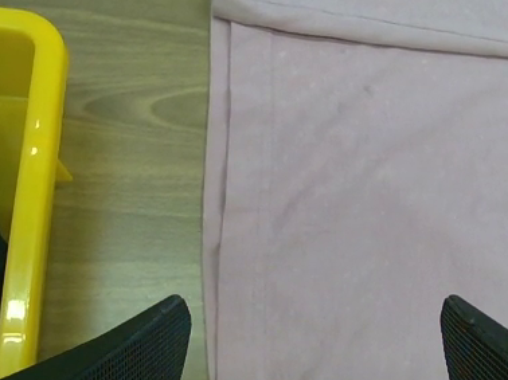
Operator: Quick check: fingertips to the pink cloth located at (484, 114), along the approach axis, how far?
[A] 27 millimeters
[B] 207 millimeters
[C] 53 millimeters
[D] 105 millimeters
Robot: [B] 207 millimeters
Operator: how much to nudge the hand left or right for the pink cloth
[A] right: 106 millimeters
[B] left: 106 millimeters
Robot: [A] right: 106 millimeters
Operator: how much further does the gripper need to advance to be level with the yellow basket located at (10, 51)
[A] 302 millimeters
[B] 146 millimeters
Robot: [B] 146 millimeters
